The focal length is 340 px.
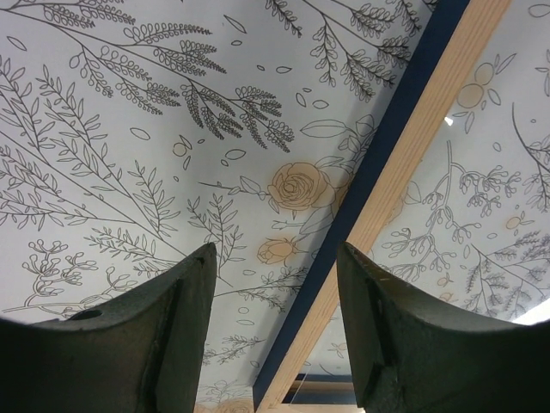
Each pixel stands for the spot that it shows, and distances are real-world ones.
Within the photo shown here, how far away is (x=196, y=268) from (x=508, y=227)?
0.618 ft

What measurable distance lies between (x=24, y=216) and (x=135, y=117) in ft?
0.228

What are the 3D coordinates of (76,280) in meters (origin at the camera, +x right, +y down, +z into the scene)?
(-0.104, 0.037, 0.170)

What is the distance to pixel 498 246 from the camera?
0.685ft

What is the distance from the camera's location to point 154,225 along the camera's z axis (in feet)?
0.527

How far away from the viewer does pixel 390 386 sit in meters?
0.078

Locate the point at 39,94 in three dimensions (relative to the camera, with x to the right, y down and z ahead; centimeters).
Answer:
(-8.8, -4.1, 12.2)

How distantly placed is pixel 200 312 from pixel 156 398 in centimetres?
4.2

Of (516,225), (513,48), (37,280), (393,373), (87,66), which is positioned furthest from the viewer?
(516,225)

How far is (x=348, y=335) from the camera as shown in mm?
124

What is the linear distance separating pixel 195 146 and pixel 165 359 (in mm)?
88

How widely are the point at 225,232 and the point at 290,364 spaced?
0.090m

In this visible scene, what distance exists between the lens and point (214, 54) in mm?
125

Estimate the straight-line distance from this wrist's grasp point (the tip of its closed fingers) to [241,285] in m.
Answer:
0.052

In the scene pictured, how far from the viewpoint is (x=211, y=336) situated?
0.691 feet

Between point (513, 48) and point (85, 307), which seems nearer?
point (513, 48)

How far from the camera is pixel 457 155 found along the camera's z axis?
0.167m

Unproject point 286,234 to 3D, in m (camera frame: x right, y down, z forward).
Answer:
(0.003, 0.014, 0.176)

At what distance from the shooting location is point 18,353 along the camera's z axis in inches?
1.61

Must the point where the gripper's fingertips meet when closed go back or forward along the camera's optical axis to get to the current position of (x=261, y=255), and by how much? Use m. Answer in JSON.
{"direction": "forward", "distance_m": 0.032}

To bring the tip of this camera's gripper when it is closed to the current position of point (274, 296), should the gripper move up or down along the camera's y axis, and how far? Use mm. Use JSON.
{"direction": "down", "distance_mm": 33}

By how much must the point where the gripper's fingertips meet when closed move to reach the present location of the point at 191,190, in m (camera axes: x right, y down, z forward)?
(-0.039, -0.027, 0.005)

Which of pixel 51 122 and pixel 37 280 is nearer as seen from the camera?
pixel 51 122

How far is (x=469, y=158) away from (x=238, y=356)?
18.5 cm

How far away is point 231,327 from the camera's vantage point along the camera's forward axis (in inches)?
8.20

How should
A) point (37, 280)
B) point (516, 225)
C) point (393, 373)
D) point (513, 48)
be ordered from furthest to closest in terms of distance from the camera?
point (516, 225)
point (37, 280)
point (513, 48)
point (393, 373)

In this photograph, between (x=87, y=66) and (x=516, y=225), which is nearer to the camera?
(x=87, y=66)
